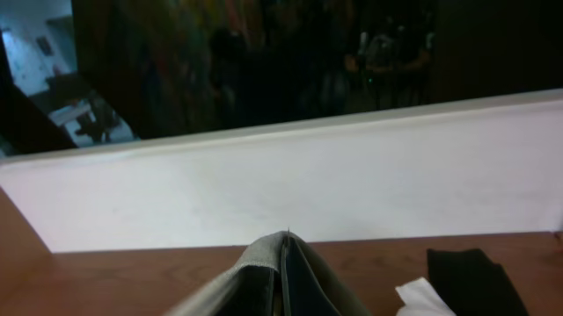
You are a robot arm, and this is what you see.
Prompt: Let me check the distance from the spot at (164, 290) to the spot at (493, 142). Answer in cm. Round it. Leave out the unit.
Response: 94

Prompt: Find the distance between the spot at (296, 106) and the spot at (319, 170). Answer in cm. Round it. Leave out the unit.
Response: 18

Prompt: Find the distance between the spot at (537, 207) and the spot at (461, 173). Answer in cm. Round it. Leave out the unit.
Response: 23

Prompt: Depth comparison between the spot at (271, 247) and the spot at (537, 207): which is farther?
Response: spot at (537, 207)

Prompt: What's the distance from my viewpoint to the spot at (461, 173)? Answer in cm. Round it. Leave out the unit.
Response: 71

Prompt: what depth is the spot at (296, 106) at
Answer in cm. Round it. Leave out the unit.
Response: 72

